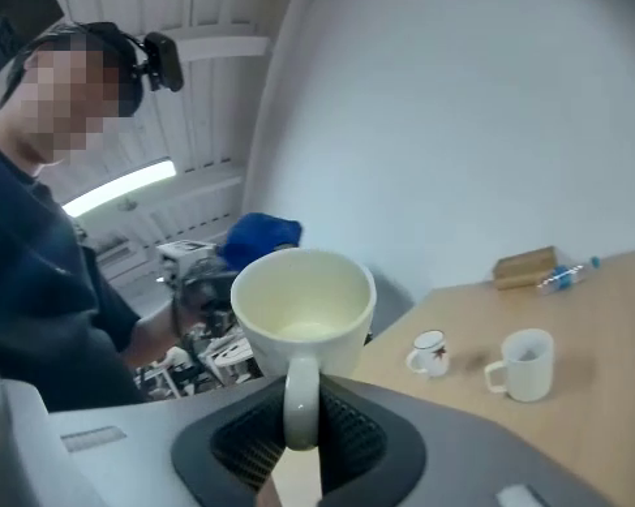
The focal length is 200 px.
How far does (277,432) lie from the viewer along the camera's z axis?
0.07 m

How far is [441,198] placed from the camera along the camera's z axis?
0.78 m

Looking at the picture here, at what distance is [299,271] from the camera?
13.9 centimetres

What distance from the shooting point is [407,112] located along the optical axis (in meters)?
0.75

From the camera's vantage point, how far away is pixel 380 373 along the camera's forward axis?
1.653 feet

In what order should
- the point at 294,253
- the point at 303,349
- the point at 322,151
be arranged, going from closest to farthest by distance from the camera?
the point at 303,349
the point at 294,253
the point at 322,151

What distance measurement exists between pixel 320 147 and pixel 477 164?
974mm

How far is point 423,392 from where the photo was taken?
1.139 ft

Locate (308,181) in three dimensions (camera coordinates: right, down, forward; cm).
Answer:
(-7.0, -57.1, 153.8)

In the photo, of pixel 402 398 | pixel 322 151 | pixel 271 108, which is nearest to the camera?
pixel 402 398

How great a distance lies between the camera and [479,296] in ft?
2.06

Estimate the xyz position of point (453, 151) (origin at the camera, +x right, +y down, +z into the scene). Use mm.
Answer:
(535, -416, 669)

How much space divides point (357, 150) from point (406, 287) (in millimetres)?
835

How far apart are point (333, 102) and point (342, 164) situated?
15.10 inches

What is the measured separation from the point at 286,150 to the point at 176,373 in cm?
363.9

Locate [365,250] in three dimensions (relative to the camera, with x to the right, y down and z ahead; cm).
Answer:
(32.1, -2.1, 129.7)

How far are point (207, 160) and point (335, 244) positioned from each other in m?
1.99

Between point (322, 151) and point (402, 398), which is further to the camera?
point (322, 151)

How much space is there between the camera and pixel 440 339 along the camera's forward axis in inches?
14.86

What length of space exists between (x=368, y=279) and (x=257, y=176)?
2443 millimetres

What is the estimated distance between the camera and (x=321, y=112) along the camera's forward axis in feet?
3.79

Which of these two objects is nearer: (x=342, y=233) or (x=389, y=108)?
(x=389, y=108)

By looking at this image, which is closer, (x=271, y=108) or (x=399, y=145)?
(x=399, y=145)
